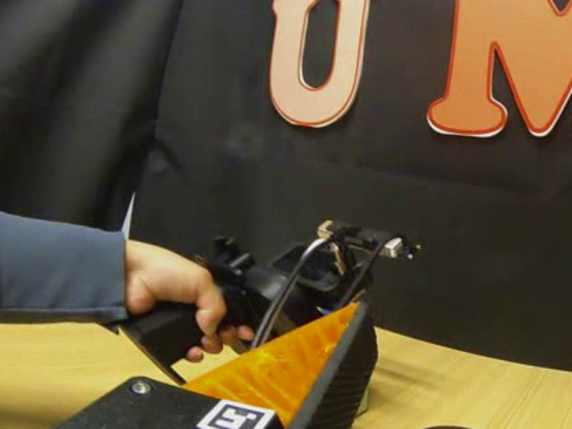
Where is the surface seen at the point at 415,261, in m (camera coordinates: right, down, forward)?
(0.188, 0.083, 0.638)

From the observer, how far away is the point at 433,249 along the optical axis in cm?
60.8

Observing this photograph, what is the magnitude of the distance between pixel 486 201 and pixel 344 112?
29.6 centimetres

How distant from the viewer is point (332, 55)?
718 millimetres

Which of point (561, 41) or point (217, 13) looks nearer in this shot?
point (561, 41)

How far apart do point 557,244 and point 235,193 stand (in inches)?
26.76

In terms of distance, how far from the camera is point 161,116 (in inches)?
40.29

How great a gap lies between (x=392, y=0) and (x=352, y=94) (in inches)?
7.27

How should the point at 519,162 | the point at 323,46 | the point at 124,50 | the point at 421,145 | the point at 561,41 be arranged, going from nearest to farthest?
the point at 561,41, the point at 519,162, the point at 421,145, the point at 323,46, the point at 124,50

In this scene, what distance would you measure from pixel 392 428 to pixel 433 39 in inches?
22.94

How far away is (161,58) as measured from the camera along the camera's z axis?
0.987 m

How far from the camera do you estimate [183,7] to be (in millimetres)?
991

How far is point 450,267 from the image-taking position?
0.592 meters

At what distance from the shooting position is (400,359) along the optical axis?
611mm

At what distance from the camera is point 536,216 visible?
1.569ft

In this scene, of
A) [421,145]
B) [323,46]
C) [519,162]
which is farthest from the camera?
[323,46]

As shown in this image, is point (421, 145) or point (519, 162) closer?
point (519, 162)

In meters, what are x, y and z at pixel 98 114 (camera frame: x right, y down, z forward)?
(-0.442, -0.209, 0.912)

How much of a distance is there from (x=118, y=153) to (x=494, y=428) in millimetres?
912

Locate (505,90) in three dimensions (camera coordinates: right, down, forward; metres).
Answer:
(0.270, -0.175, 0.479)

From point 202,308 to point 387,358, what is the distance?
39.9 centimetres

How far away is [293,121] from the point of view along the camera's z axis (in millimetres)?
804
